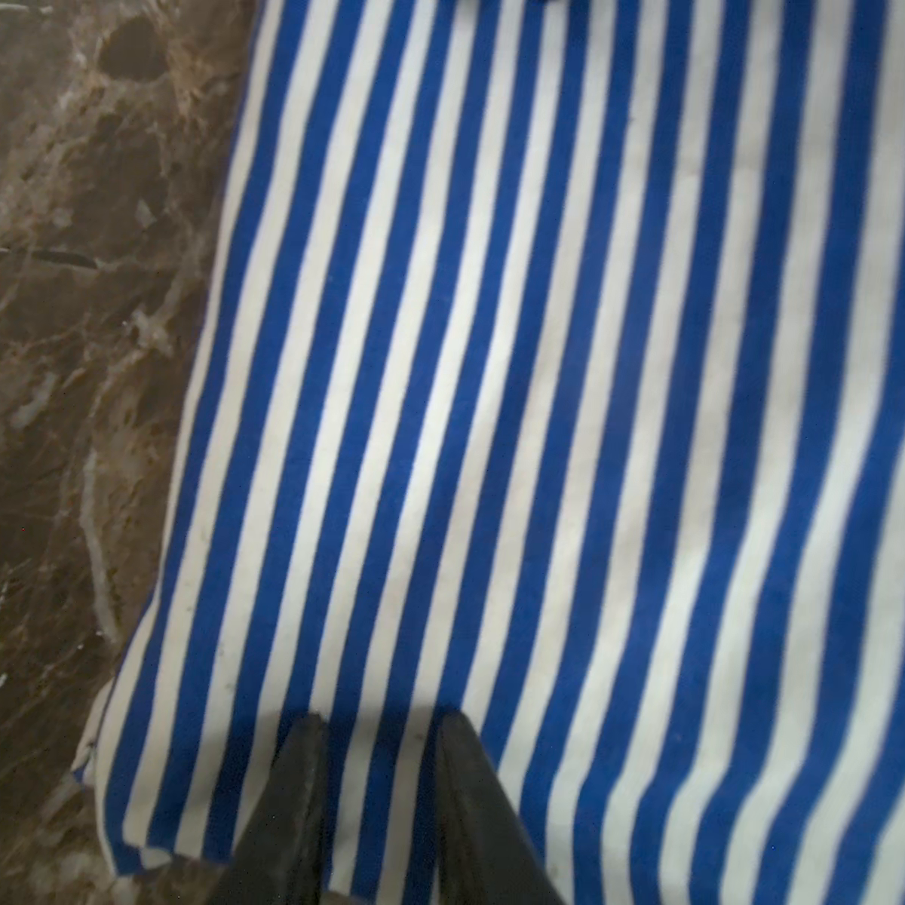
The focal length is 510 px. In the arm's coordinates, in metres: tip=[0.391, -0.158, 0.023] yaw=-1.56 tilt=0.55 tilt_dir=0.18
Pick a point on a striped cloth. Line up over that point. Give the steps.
Striped cloth: pixel (645, 454)
Where the gripper would land: (386, 714)
Gap right in the picture ≈ 0.049 m
Gap up in the picture ≈ 0.049 m
Picture right, in the arm's axes = (cos(yaw), sin(yaw)) = (cos(-1.56), sin(-1.56)) = (0.011, -1.000)
Picture up, in the arm's axes = (-sin(yaw), cos(yaw)) = (1.000, 0.011)
Move = gap right × picture right + gap up × picture up = 0.049 × (0.011, -1.000) + 0.049 × (1.000, 0.011) = (0.050, -0.048) m
Target = tip + move = (0.391, -0.158) + (0.050, -0.048) = (0.441, -0.206) m
Distance to move = √(0.050² + (-0.048)²) = 0.069 m
Already lined up (within 0.02 m)? 0.069 ≥ 0.02, so no
